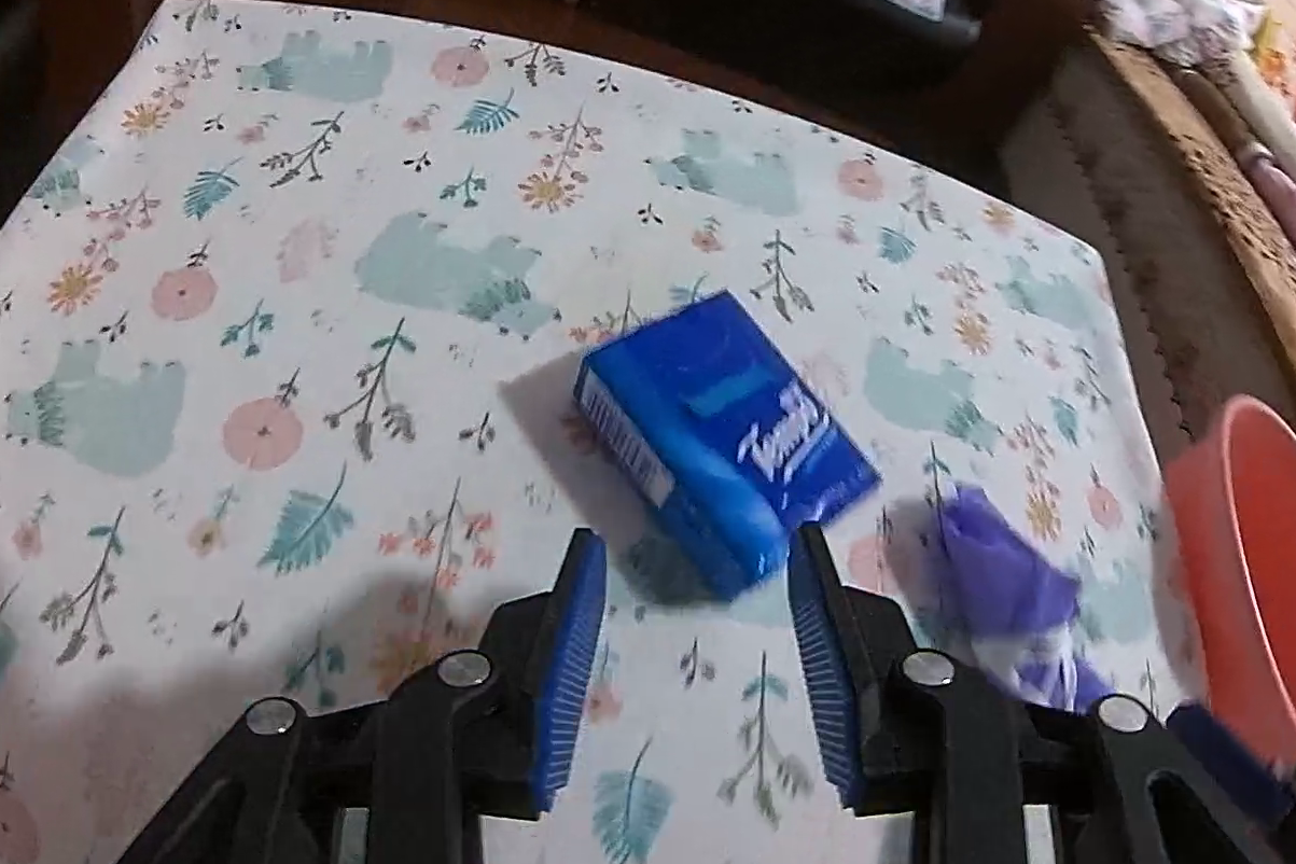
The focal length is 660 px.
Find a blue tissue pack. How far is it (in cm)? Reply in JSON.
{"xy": [696, 406], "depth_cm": 16.6}
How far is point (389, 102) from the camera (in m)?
0.222
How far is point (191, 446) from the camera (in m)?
0.137
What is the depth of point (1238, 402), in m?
0.275
